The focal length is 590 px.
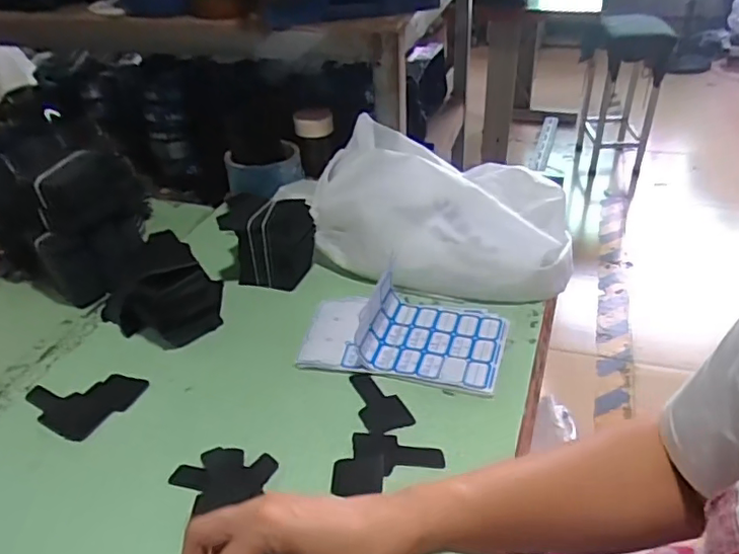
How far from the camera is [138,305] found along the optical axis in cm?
66.6

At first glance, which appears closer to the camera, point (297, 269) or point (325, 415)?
point (325, 415)

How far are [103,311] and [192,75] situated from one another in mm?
375

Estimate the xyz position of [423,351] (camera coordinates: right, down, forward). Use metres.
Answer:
(0.058, 0.082, 0.636)

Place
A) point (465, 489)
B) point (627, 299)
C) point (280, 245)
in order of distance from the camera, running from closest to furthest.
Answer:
1. point (465, 489)
2. point (280, 245)
3. point (627, 299)

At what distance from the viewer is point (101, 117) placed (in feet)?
3.41

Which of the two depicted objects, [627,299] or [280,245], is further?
[627,299]

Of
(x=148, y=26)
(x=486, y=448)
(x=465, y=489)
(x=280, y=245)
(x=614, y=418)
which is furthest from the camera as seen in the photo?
(x=614, y=418)

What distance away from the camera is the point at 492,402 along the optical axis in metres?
0.58

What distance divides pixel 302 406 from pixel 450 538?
0.27m

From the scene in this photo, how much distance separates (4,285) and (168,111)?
0.34m

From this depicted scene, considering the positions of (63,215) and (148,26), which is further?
(148,26)

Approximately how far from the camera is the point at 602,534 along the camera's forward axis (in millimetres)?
364

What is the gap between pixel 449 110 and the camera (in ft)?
4.32

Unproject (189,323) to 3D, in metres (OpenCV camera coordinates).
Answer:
(-0.204, 0.053, 0.672)

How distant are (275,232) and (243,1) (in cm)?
30.2

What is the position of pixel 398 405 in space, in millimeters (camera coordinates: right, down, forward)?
(30, 129, 584)

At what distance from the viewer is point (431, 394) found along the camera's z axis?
594 millimetres

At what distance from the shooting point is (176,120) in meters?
0.93

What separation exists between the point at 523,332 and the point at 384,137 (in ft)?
1.05

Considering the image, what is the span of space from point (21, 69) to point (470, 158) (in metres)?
1.89

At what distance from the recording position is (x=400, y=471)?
0.52m

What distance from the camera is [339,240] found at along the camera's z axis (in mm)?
769
